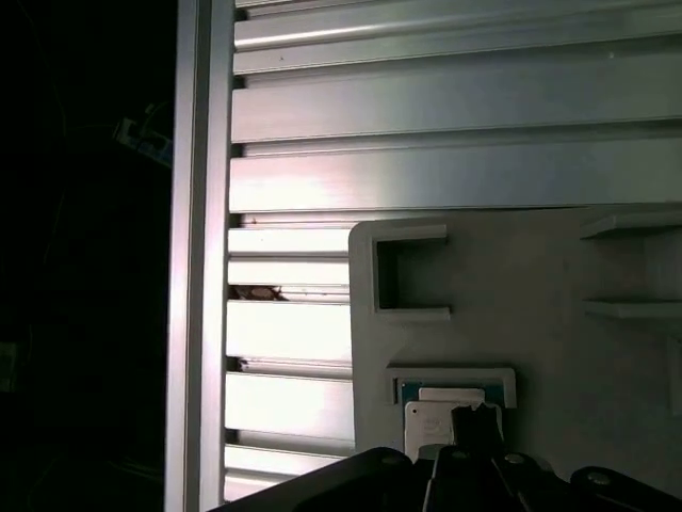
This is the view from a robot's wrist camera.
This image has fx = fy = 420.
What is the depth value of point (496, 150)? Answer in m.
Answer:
about 0.199 m
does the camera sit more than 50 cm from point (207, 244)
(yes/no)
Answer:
no
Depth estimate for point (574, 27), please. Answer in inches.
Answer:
about 7.5 in
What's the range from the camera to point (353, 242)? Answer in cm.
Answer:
about 21.1 cm
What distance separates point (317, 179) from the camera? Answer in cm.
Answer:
about 22.4 cm
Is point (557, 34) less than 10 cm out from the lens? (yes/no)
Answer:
no
